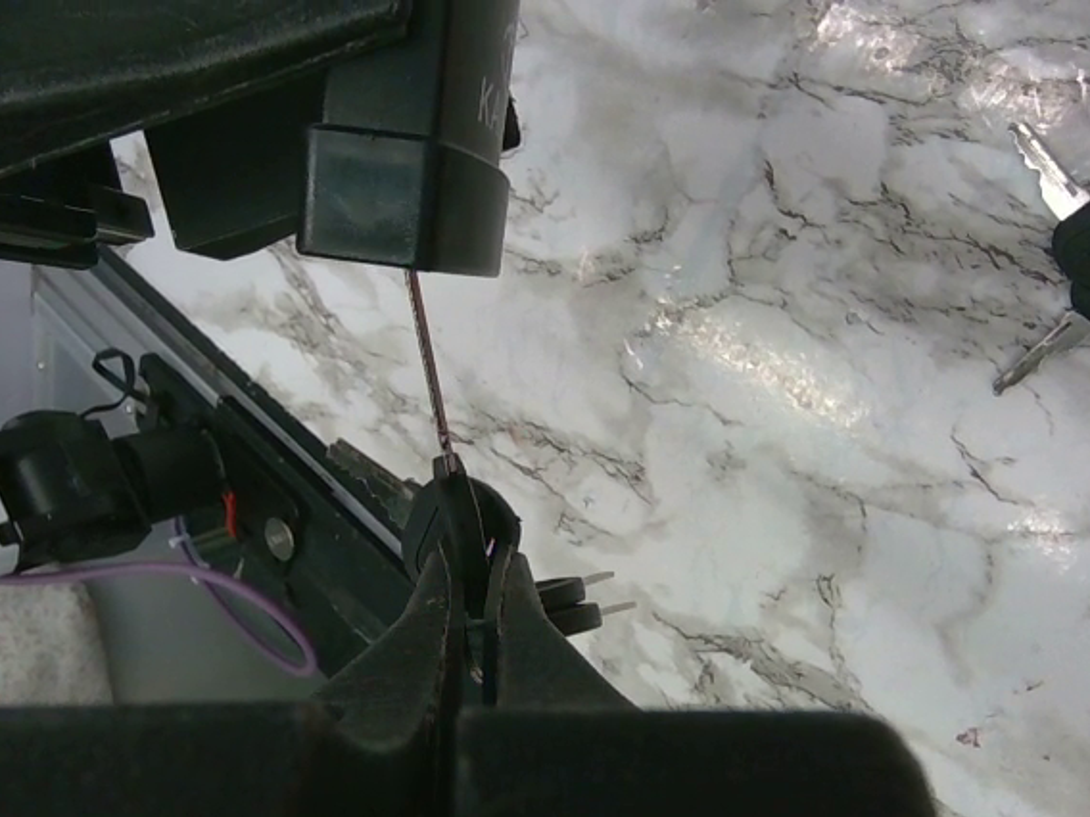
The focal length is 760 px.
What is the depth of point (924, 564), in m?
0.262
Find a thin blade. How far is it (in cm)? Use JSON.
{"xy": [1064, 196], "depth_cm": 21.2}
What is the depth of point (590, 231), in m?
0.310
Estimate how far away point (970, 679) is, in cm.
26.2
